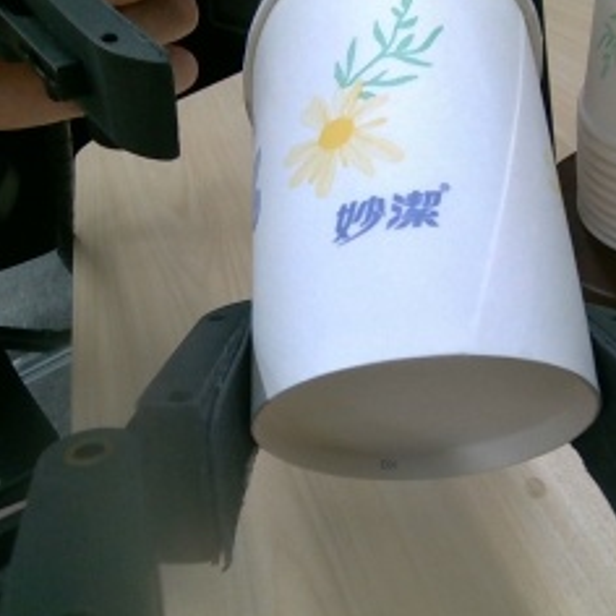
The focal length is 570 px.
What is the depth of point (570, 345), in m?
0.069
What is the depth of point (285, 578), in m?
0.173
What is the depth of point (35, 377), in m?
1.289
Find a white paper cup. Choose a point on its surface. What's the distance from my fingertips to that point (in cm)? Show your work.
Where the fingertips would meet: pixel (409, 340), depth: about 11.2 cm
White paper cup: pixel (424, 374), depth: about 6.4 cm
Forward = object depth - fingertip depth = 6.4 - 11.2 = -4.8 cm
Right of the fingertips: about -0.2 cm
Down from the fingertips: about 0.1 cm
Distance = sqrt(forward^2 + right^2 + down^2) = sqrt((-4.8)^2 + (-0.2)^2 + 0.1^2) = 4.8 cm
